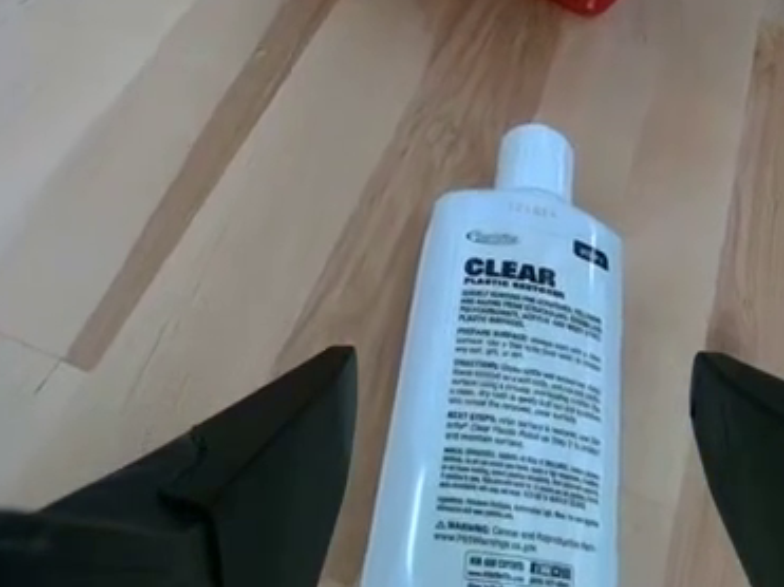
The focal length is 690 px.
Q: Need depth of the bottle from the camera.
A: Its depth is about 18.7 cm.
